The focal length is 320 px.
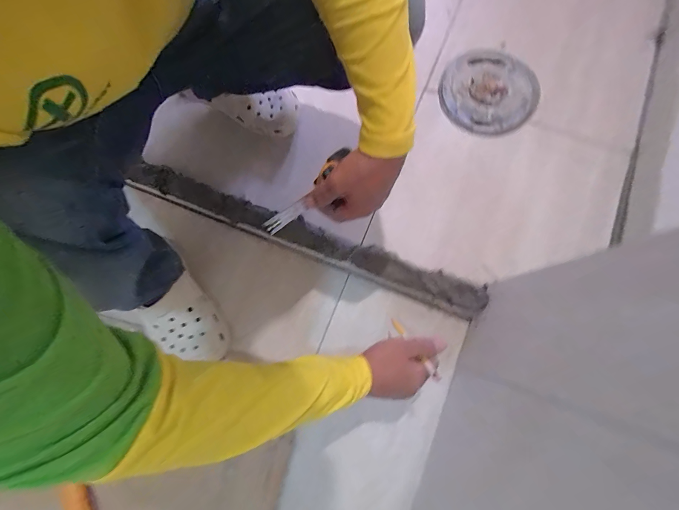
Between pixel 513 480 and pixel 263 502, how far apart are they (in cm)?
38.7

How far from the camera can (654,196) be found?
0.587 m

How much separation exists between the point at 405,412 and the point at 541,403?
20.0 cm

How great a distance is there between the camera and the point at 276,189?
0.637 m

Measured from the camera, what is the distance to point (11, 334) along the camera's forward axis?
15.4 centimetres

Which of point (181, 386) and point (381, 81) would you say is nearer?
point (181, 386)

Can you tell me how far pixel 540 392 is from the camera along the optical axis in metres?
0.455

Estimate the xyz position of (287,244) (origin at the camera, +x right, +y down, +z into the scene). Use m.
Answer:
(-0.095, -0.019, 0.584)

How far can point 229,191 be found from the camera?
639 mm

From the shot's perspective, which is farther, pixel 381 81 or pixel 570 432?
pixel 570 432

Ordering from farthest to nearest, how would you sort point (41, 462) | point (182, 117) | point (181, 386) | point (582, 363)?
point (182, 117)
point (582, 363)
point (181, 386)
point (41, 462)

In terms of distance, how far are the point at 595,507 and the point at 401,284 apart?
1.260 ft

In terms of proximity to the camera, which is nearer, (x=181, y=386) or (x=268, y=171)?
(x=181, y=386)

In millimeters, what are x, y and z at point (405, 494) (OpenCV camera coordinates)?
(106, 385, 510)

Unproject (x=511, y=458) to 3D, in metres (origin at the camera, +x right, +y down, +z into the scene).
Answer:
(0.263, 0.309, 0.482)

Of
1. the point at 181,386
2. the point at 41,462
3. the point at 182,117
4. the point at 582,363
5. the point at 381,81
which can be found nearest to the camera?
the point at 41,462

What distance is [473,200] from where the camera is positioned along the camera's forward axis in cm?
62.5

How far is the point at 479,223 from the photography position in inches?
24.21

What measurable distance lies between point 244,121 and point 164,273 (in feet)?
1.093

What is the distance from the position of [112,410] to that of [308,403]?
169 mm

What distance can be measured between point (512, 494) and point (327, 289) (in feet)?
1.397

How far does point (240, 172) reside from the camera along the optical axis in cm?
63.9

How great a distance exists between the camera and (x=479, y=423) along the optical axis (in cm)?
51.5
